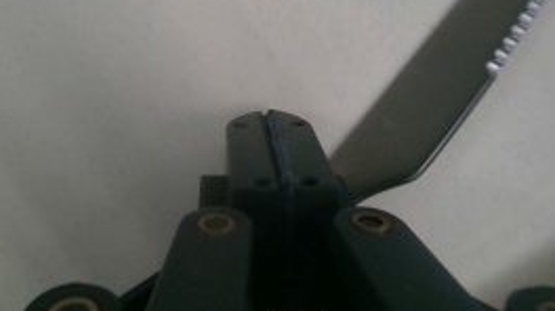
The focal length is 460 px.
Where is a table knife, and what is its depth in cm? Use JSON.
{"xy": [461, 51], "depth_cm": 10.8}
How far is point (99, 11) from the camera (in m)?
0.117
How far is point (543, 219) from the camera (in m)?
0.105
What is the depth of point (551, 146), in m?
0.106
